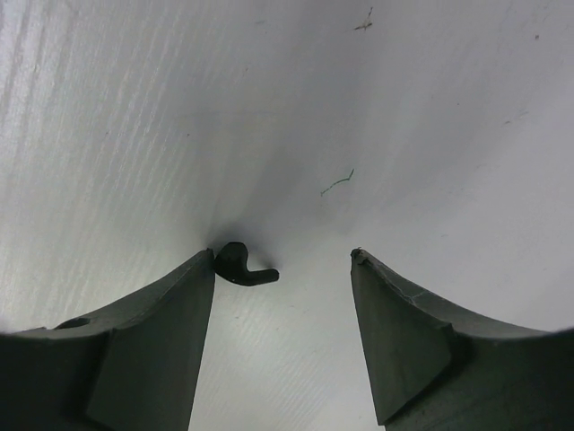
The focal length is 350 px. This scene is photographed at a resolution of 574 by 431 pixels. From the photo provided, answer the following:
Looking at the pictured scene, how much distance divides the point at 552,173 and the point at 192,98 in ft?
0.576

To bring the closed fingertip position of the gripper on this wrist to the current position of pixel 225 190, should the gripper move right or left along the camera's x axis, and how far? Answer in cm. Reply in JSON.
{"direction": "left", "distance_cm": 2.2}

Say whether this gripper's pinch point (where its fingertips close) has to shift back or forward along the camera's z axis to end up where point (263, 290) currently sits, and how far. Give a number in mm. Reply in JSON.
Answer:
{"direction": "forward", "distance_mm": 21}

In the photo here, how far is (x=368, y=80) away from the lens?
0.411ft

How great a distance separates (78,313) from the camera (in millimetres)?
151

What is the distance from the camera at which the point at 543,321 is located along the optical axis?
0.257 metres

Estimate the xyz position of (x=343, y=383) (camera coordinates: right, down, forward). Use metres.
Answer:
(0.038, 0.113, 0.237)

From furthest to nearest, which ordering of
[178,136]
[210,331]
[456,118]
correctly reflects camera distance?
[210,331] > [456,118] > [178,136]

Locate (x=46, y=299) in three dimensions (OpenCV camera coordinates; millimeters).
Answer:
(-100, 34, 143)

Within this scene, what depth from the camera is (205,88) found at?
0.114 metres

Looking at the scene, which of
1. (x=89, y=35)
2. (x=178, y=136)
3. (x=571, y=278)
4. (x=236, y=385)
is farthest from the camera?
(x=571, y=278)

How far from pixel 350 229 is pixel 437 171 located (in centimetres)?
4.6

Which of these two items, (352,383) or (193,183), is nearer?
(193,183)

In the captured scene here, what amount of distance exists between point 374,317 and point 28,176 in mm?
123

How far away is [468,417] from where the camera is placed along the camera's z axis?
61 mm

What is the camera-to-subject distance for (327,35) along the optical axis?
114mm

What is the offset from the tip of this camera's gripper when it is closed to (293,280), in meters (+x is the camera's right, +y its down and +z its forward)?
(0.005, 0.014, 0.022)

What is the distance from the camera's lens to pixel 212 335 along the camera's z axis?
17.9 cm

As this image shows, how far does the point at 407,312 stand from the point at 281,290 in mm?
97

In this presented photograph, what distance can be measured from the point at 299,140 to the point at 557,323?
265mm

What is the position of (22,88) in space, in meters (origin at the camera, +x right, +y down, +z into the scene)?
(-0.078, -0.038, 0.102)

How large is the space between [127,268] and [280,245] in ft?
0.213

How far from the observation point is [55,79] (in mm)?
103

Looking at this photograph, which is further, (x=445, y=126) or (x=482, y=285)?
(x=482, y=285)

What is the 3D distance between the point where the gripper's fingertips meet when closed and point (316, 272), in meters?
0.030

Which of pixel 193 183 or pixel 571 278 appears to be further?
pixel 571 278

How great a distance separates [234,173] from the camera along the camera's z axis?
0.133 m
